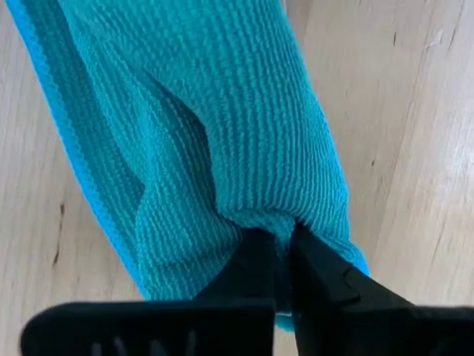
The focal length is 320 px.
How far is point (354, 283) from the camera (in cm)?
6.3
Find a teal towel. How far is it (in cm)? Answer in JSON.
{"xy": [187, 114], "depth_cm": 10.0}
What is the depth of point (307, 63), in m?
0.104
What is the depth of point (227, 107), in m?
0.098
